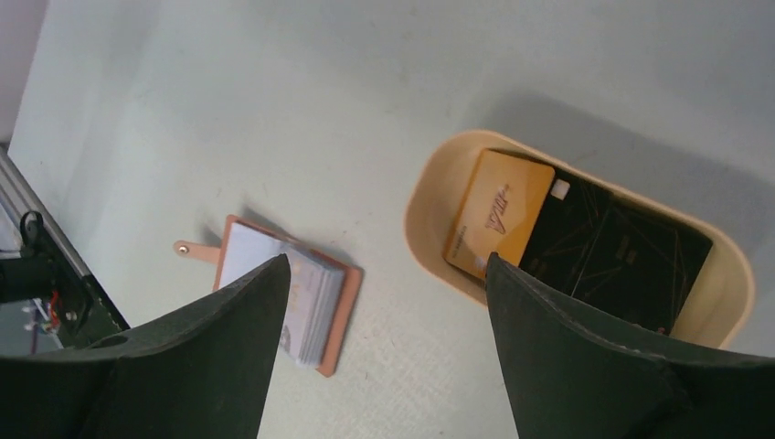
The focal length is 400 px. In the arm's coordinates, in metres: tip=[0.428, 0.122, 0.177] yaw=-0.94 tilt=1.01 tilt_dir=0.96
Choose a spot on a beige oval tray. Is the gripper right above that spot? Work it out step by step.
Beige oval tray: at (719, 301)
Spot straight below the gripper: (477, 250)
Gap right in the image ≈ 0.132 m
Gap up in the image ≈ -0.025 m
Image right, in the arm's axes = (cos(yaw), sin(yaw)) = (cos(-0.94), sin(-0.94)) = (0.590, -0.808)
Image up, in the arm's axes = (-sin(yaw), cos(yaw)) = (0.808, 0.590)
Move = gap right × image right + gap up × image up = 0.132 × (0.590, -0.808) + (-0.025) × (0.808, 0.590) = (0.058, -0.121) m
New position = tip + move = (0.428, 0.122) + (0.058, -0.121) = (0.486, 0.001) m
Length of the move = √(0.058² + (-0.121)²) = 0.134 m
Lined up (within 0.02 m)? 0.134 ≥ 0.02, so no
